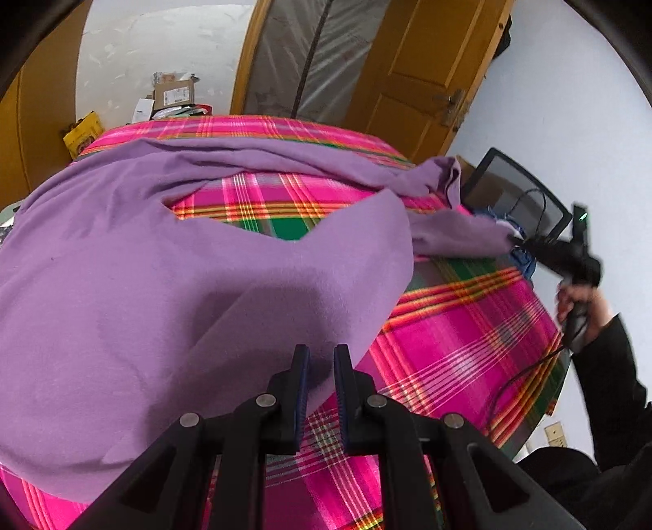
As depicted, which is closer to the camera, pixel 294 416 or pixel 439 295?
pixel 294 416

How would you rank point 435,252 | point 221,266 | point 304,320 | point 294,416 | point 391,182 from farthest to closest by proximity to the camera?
point 391,182 > point 435,252 > point 221,266 > point 304,320 > point 294,416

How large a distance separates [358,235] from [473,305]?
165 millimetres

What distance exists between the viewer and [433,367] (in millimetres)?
180

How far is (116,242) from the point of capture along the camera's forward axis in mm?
153

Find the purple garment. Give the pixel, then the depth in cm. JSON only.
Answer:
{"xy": [171, 285], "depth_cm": 14.9}

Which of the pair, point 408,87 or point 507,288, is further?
point 408,87

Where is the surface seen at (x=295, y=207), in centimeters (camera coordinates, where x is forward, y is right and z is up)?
(26.5, -3.1, 8.7)

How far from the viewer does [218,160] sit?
0.834 ft

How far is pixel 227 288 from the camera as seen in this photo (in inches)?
6.32

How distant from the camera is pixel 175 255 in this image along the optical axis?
16.1 cm

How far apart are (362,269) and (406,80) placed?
1311 mm

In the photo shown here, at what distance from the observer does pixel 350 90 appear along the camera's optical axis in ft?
4.493

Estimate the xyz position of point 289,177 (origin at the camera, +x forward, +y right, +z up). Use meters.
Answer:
(0.308, -0.045, 0.143)

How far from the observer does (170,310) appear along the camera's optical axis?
140 millimetres

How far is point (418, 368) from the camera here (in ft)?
0.577

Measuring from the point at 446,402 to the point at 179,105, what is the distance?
1.376m

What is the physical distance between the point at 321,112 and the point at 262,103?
17.04 inches

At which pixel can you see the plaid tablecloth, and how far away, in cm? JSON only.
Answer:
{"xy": [461, 338], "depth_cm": 20.8}
